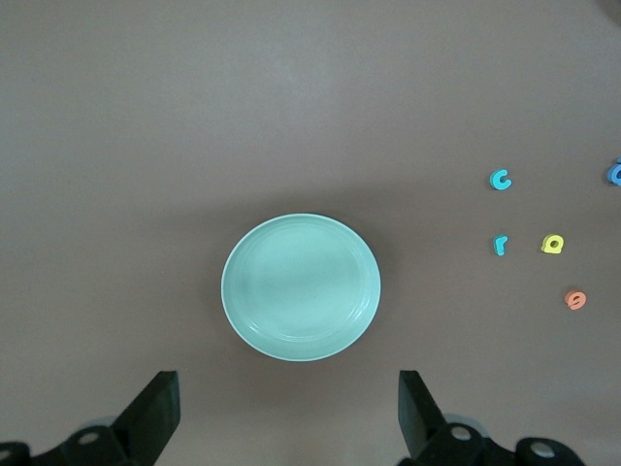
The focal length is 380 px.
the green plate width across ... 20 cm
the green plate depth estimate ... 48 cm
